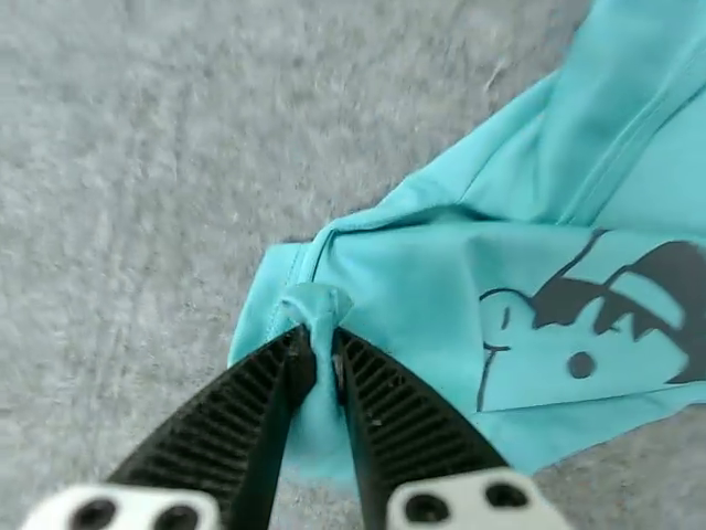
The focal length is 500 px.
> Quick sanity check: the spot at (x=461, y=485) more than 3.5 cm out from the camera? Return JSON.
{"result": true}
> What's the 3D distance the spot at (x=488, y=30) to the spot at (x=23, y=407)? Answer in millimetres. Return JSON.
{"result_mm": 235}
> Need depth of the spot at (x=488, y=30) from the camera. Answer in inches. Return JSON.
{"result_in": 7.6}
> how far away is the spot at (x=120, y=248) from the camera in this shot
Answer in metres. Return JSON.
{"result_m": 0.196}
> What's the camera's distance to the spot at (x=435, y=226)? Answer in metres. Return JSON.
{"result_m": 0.176}
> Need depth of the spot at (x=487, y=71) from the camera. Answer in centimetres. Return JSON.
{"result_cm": 19.4}
